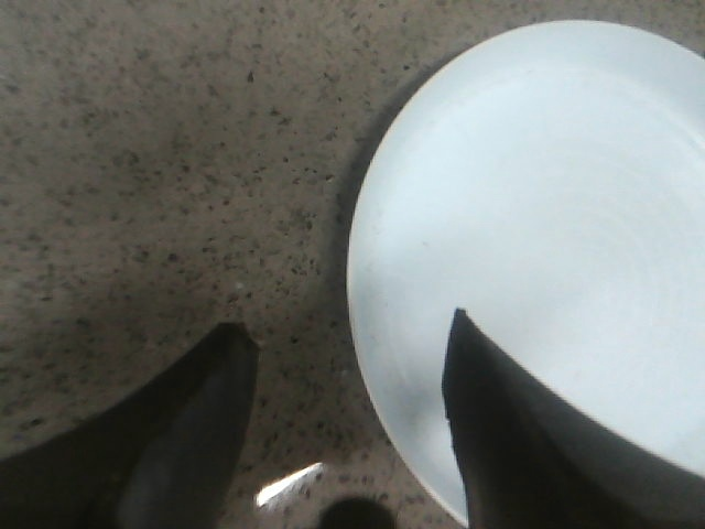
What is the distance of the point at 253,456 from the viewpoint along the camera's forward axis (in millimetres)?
162

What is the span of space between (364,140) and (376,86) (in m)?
0.020

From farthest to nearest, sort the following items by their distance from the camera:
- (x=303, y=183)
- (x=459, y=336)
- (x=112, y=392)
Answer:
(x=303, y=183)
(x=112, y=392)
(x=459, y=336)

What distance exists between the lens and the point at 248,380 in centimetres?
11.9

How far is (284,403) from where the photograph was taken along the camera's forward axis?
0.167 metres

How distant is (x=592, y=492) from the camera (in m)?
0.066

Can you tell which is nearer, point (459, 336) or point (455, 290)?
point (459, 336)

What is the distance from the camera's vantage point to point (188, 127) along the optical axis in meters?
0.173

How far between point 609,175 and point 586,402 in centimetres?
8.3

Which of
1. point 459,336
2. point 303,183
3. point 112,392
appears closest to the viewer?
point 459,336

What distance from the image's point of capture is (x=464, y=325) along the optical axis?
0.119 metres

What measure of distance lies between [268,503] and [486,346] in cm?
9.5

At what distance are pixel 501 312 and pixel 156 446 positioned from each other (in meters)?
0.135

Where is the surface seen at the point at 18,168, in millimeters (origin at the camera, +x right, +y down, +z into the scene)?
(-98, -21, 160)

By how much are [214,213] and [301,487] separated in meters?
0.088

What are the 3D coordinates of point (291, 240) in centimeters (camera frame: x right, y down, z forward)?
(-2.0, 0.0, 17.5)

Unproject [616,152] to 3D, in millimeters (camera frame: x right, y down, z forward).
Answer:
(99, -33, 205)

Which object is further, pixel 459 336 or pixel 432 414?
pixel 432 414

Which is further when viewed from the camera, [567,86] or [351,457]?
[567,86]

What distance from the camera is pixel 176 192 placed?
16.9 cm

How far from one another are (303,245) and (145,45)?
0.265 feet

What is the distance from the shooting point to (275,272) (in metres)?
0.173

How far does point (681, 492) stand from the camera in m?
0.064
